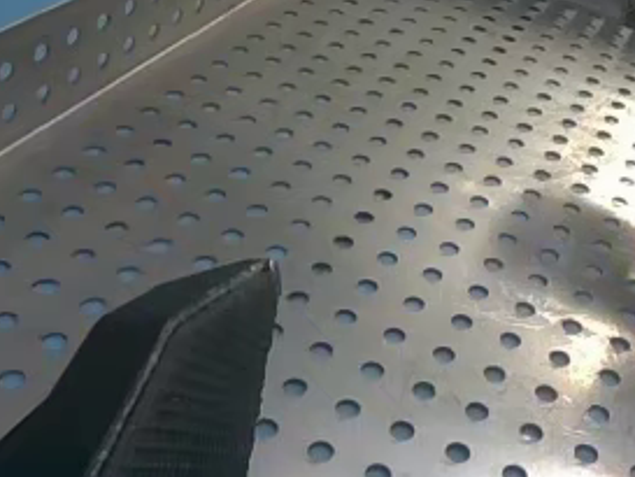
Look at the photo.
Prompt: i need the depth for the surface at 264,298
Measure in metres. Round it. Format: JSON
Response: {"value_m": 0.10}

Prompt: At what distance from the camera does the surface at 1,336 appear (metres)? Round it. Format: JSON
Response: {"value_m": 0.24}

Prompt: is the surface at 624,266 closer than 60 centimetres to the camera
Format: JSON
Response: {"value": true}

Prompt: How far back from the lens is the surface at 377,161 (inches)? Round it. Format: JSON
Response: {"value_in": 12}

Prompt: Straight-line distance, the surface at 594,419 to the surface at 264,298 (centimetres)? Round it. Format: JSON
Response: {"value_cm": 15}

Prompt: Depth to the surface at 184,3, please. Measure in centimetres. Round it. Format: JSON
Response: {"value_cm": 36}

